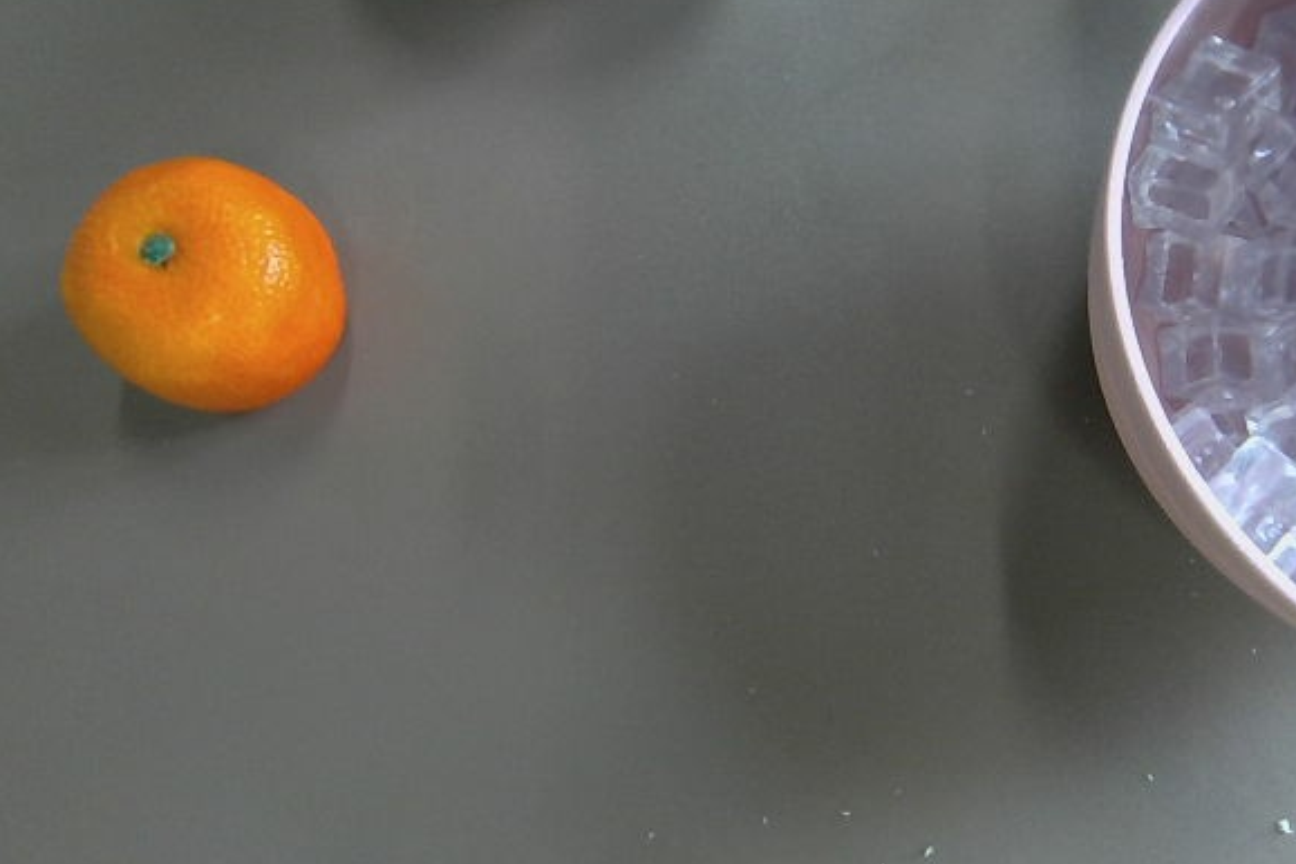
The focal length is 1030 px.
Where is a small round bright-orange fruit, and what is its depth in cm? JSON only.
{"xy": [207, 283], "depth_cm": 27.8}
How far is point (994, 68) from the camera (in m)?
0.336
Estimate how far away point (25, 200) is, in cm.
34.5
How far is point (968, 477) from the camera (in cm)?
31.1
